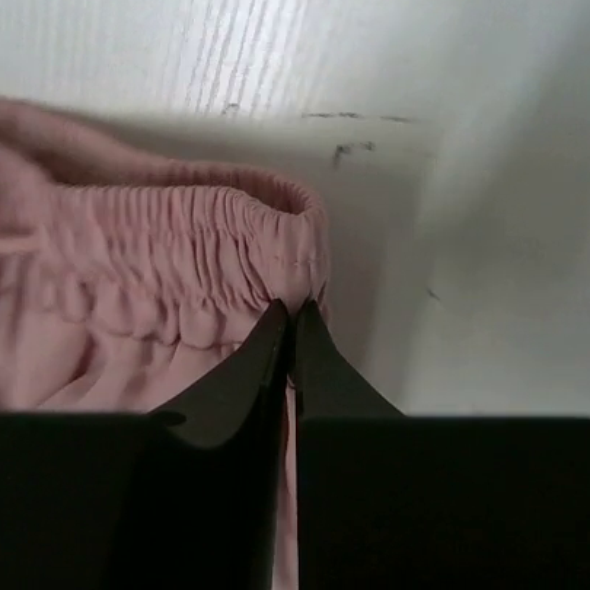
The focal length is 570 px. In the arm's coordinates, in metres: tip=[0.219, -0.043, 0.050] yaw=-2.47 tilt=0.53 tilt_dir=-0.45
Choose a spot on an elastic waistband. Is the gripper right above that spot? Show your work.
Elastic waistband: pixel (190, 233)
Where the gripper would land: (309, 289)
Offset right in the picture ≈ -0.041 m
Offset up in the picture ≈ 0.008 m
Picture right, in the arm's axes = (cos(yaw), sin(yaw)) = (cos(-2.47), sin(-2.47)) = (-0.783, -0.622)
Picture up, in the arm's axes = (-sin(yaw), cos(yaw)) = (0.622, -0.783)
Move = offset right × picture right + offset up × picture up = -0.041 × (-0.783, -0.622) + 0.008 × (0.622, -0.783) = (0.037, 0.019) m
Goal = tip + move = (0.219, -0.043) + (0.037, 0.019) = (0.256, -0.024) m
Length of the move = √(0.037² + 0.019²) = 0.042 m
Lined up (within 0.02 m)? 0.042 ≥ 0.02, so no
